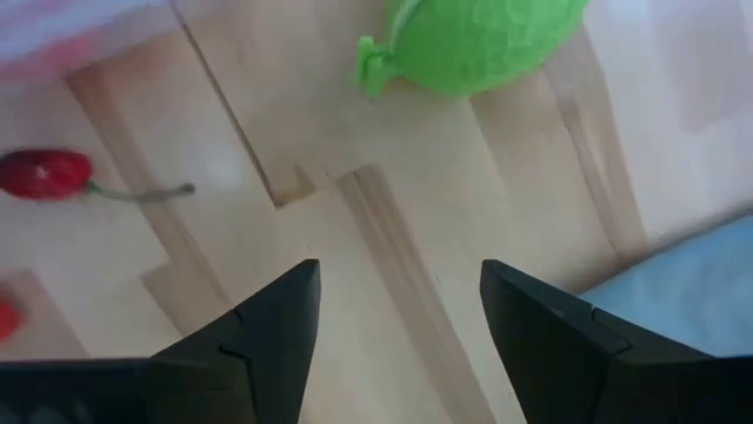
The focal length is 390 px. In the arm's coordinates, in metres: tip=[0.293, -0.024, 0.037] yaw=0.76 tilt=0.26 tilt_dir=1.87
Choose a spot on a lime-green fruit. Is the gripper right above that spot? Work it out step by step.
Lime-green fruit: at (464, 42)
Where the gripper would land: (387, 241)
Offset right in the image ≈ 0.017 m
Offset up in the image ≈ 0.067 m
Image right, in the arm's axes = (cos(yaw), sin(yaw)) = (cos(0.76), sin(0.76)) = (0.725, 0.689)
Image up, in the arm's axes = (-sin(yaw), cos(yaw)) = (-0.689, 0.725)
Move = offset right × image right + offset up × image up = 0.017 × (0.725, 0.689) + 0.067 × (-0.689, 0.725) = (-0.034, 0.060) m
New position = tip + move = (0.293, -0.024) + (-0.034, 0.060) = (0.259, 0.036) m
Distance to move = √((-0.034)² + 0.060²) = 0.069 m
Lined up (within 0.02 m)? 0.069 ≥ 0.02, so no
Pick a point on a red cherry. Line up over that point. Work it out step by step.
Red cherry: at (45, 174)
Where the gripper would land: (387, 241)
Offset right in the image ≈ -0.112 m
Offset up in the image ≈ 0.028 m
Image right, in the arm's axes = (cos(yaw), sin(yaw)) = (cos(0.76), sin(0.76)) = (0.725, 0.689)
Image up, in the arm's axes = (-sin(yaw), cos(yaw)) = (-0.689, 0.725)
Move = offset right × image right + offset up × image up = -0.112 × (0.725, 0.689) + 0.028 × (-0.689, 0.725) = (-0.100, -0.057) m
New position = tip + move = (0.293, -0.024) + (-0.100, -0.057) = (0.193, -0.081) m
Distance to move = √((-0.100)² + (-0.057)²) = 0.115 m
Lined up before moving (within 0.02 m)? 0.115 ≥ 0.02, so no
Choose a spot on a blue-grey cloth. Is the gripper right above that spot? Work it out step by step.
Blue-grey cloth: at (680, 295)
Where the gripper would land: (387, 241)
Offset right in the image ≈ 0.137 m
Offset up in the image ≈ -0.028 m
Image right, in the arm's axes = (cos(yaw), sin(yaw)) = (cos(0.76), sin(0.76)) = (0.725, 0.689)
Image up, in the arm's axes = (-sin(yaw), cos(yaw)) = (-0.689, 0.725)
Move = offset right × image right + offset up × image up = 0.137 × (0.725, 0.689) + (-0.028) × (-0.689, 0.725) = (0.119, 0.074) m
New position = tip + move = (0.293, -0.024) + (0.119, 0.074) = (0.412, 0.050) m
Distance to move = √(0.119² + 0.074²) = 0.140 m
Lined up (within 0.02 m)? 0.140 ≥ 0.02, so no
